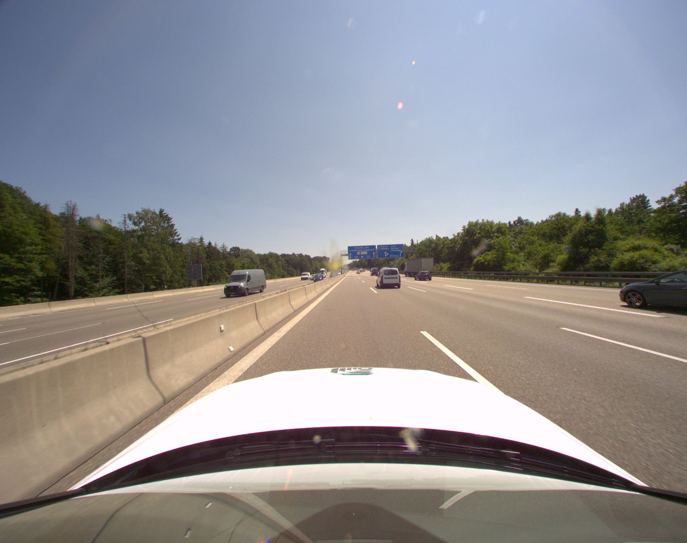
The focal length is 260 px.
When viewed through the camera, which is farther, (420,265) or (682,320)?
(420,265)

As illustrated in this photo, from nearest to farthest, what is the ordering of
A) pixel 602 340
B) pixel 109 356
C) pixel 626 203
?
pixel 109 356 → pixel 602 340 → pixel 626 203

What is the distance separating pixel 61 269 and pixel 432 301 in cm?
6897

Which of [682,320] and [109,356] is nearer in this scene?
[109,356]

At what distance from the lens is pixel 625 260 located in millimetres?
22405

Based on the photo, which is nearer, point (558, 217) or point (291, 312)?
point (291, 312)

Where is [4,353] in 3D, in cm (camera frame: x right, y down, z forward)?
(-963, 230, 719)

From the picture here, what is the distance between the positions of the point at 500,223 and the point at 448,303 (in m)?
52.5

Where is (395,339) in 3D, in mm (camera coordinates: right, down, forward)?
(1038, 1516, 5677)

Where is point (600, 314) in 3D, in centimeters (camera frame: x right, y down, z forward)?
(805, 139, 821)

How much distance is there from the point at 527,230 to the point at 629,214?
2108 centimetres

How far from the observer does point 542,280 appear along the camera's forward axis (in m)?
25.8

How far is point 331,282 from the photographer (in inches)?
1162

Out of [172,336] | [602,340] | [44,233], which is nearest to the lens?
[172,336]

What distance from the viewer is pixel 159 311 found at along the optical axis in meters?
15.9

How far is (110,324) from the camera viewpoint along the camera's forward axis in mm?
11601

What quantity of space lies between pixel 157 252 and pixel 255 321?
67098 mm

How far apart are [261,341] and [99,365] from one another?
3300 mm

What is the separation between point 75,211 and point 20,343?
58652 mm

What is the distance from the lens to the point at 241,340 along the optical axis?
526 cm

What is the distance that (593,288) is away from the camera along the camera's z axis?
17.4 m

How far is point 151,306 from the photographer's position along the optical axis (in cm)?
2022

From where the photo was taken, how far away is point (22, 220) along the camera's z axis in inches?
1490
